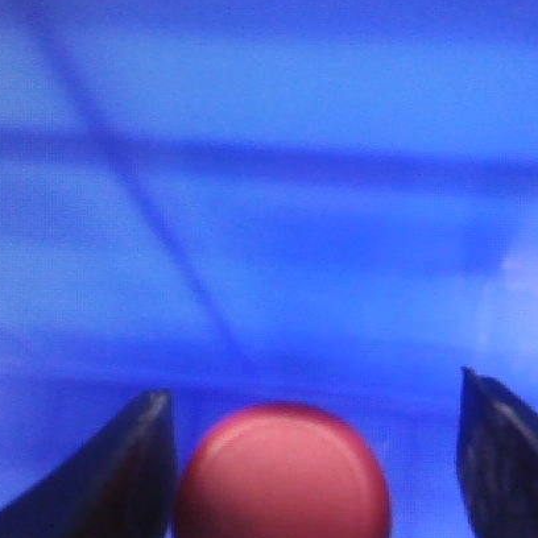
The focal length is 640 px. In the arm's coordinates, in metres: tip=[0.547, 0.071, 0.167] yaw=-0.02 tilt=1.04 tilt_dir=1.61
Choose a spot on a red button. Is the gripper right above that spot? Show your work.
Red button: pixel (282, 496)
Where the gripper would land: (319, 440)
Gap right in the image ~ -0.007 m
Gap up in the image ~ -0.009 m
Image right, in the arm's axes = (cos(yaw), sin(yaw)) = (cos(-0.02), sin(-0.02)) = (1.000, -0.020)
Image up, in the arm's axes = (-sin(yaw), cos(yaw)) = (0.020, 1.000)
Move = gap right * image right + gap up * image up = -0.007 * (1.000, -0.020) + (-0.009) * (0.020, 1.000) = (-0.007, -0.009) m
New position = tip + move = (0.547, 0.071) + (-0.007, -0.009) = (0.540, 0.062) m
Length of the move = sqrt((-0.007)**2 + (-0.009)**2) = 0.011 m
Lined up (within 0.02 m)? 0.011 < 0.02, so yes
